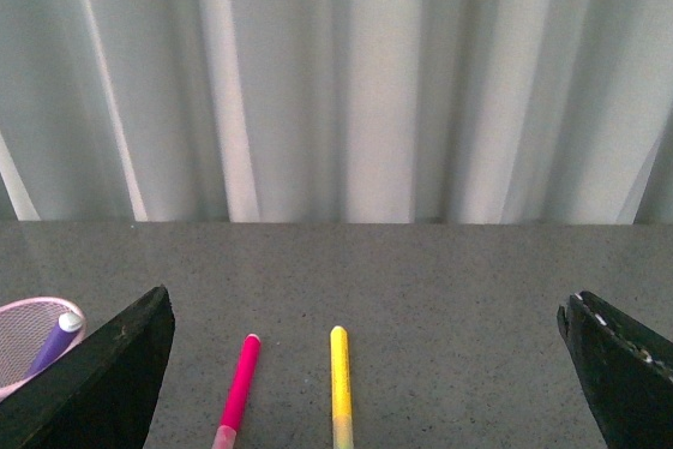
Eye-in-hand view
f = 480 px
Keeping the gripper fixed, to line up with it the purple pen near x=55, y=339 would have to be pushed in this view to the right.
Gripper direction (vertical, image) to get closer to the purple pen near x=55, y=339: down.
